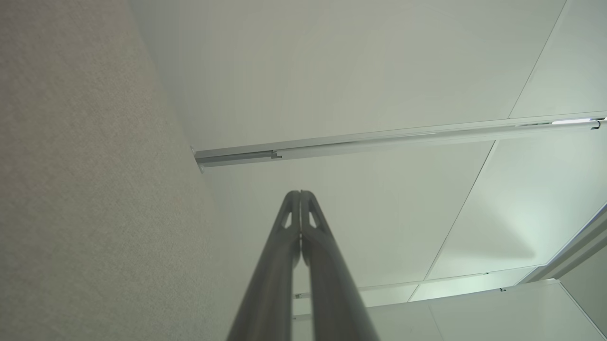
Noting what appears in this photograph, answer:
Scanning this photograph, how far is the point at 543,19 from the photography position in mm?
457
